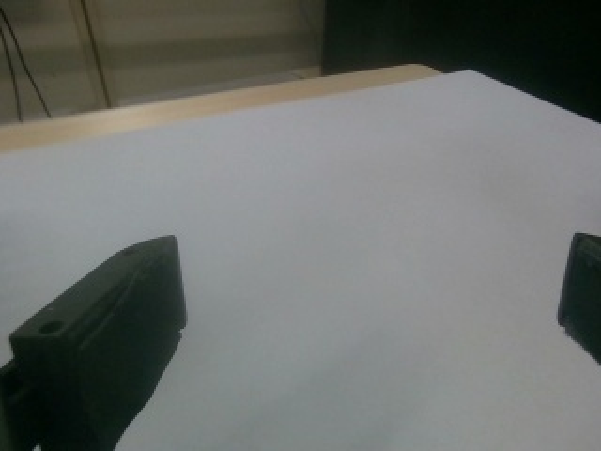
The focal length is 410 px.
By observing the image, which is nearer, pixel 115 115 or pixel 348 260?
pixel 348 260

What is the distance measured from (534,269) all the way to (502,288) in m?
0.036

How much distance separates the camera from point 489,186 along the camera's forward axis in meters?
0.353

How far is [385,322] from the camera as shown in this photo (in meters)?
0.230

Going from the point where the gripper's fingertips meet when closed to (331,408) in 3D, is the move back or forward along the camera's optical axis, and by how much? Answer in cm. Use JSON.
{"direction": "forward", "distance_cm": 7.7}

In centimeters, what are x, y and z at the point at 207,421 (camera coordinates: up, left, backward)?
(-8.7, 4.1, -18.2)

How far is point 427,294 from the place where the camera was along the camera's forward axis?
0.816 ft

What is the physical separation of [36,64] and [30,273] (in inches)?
50.09

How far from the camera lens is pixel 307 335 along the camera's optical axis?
0.725ft

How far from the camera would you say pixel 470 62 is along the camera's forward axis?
1.298 metres

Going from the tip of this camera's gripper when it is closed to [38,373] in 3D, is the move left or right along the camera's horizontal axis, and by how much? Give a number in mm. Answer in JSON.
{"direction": "left", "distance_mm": 55}

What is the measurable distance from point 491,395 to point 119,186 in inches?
11.28

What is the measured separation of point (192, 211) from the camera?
30.0 centimetres

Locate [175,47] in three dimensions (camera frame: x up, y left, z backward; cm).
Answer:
(62.5, 43.7, -146.6)

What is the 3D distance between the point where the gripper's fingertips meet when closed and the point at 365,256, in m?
0.163

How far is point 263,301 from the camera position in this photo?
0.780 feet

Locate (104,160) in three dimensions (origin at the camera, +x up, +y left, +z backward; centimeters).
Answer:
(5.3, 16.0, -34.6)

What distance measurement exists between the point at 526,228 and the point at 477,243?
0.053m

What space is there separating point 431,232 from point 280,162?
143 mm

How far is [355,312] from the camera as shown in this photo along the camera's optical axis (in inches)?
9.21

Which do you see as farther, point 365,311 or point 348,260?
point 348,260

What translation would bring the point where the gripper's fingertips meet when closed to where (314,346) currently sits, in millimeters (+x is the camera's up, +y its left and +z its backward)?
(-57, 10, -103)

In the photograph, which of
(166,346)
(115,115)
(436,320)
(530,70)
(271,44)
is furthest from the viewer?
(271,44)

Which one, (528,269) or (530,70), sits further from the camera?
(530,70)

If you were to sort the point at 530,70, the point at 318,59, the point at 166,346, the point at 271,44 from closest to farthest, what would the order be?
1. the point at 166,346
2. the point at 530,70
3. the point at 271,44
4. the point at 318,59

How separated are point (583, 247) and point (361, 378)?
14.3cm

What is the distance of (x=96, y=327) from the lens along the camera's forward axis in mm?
64
